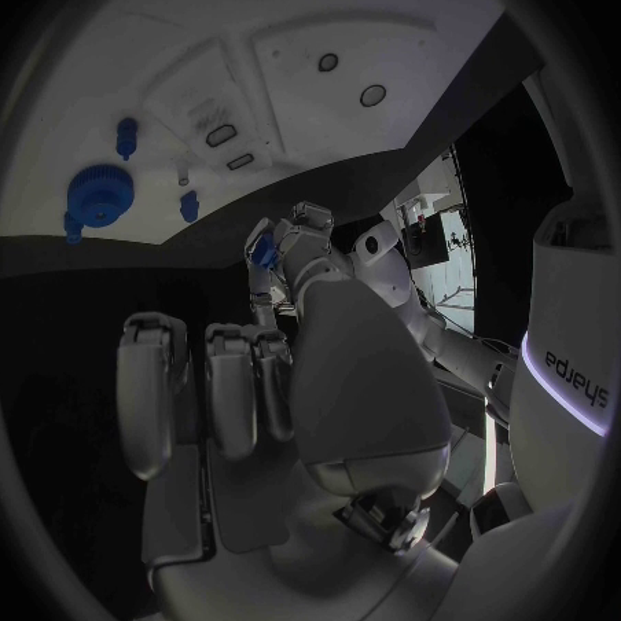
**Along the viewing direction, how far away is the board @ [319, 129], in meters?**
Roughly 0.139m.

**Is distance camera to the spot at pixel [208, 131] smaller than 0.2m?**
Yes.

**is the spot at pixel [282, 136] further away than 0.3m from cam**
No.

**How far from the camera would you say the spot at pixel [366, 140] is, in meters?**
Roughly 0.172m.

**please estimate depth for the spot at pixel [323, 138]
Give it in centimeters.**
Roughly 15.3cm.

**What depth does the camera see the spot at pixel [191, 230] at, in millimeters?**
Roughly 255mm.

